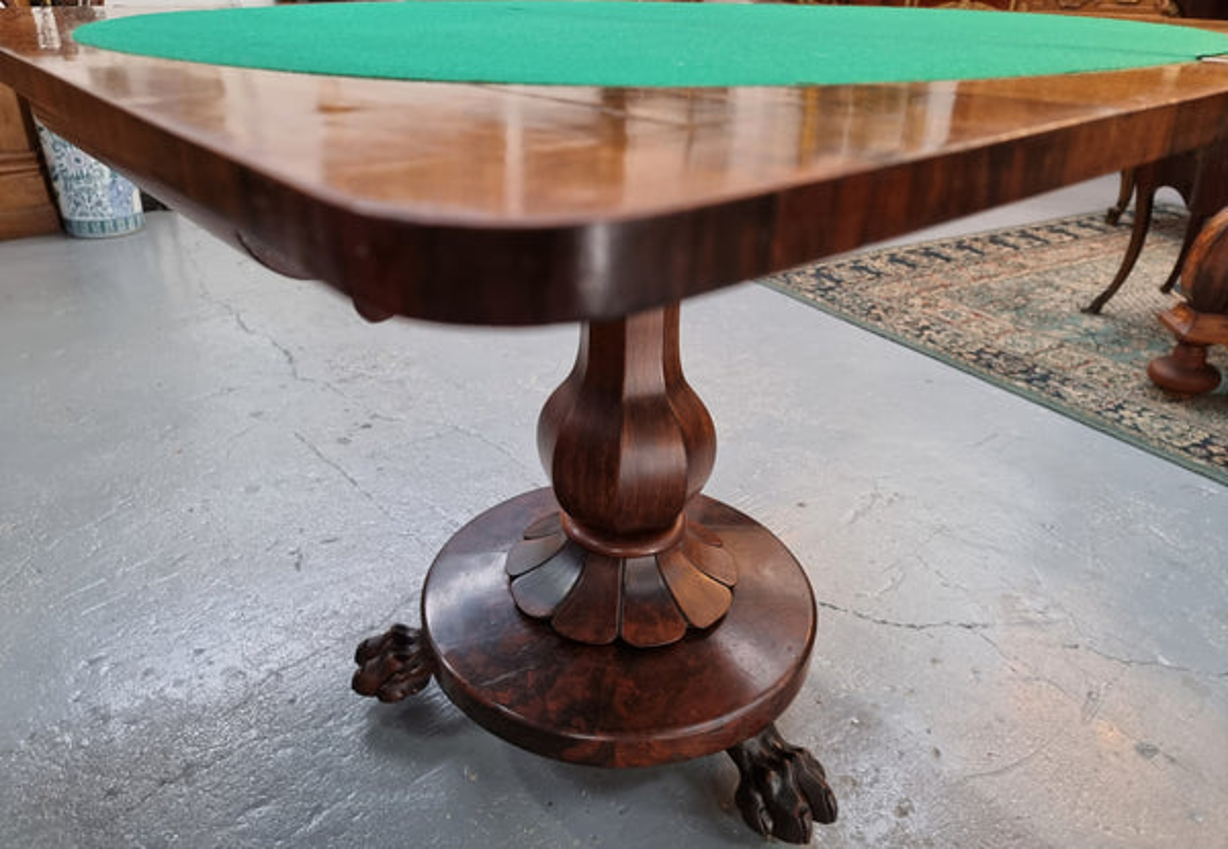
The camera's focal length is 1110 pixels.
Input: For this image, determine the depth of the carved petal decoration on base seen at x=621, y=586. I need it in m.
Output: 1.18
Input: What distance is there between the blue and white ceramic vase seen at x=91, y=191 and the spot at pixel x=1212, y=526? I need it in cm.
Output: 264
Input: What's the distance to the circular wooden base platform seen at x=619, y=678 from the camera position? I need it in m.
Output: 1.13
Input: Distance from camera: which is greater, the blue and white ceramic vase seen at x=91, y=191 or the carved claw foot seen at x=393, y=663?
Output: blue and white ceramic vase
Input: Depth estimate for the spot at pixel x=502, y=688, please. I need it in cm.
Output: 112
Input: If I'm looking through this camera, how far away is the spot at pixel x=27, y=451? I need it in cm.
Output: 178
